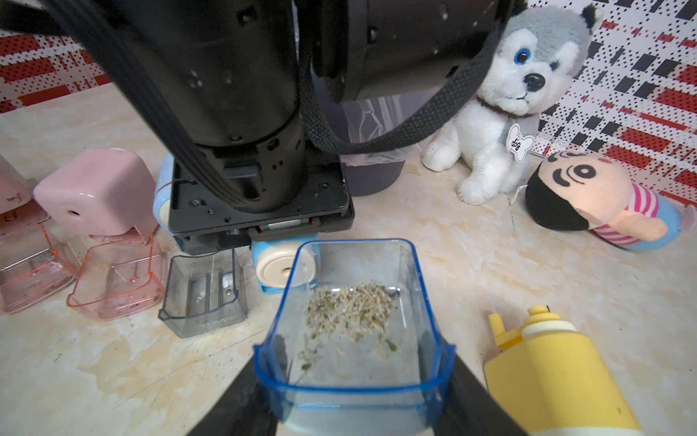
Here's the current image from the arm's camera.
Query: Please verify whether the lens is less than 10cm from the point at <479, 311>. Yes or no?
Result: No.
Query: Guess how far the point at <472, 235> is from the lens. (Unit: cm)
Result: 33.8cm.
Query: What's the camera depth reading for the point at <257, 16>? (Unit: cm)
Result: 6.9cm.
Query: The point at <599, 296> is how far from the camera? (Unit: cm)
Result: 29.8cm.
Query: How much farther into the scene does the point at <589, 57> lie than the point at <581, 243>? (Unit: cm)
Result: 8.4cm.
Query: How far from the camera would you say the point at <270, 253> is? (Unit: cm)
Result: 18.7cm.
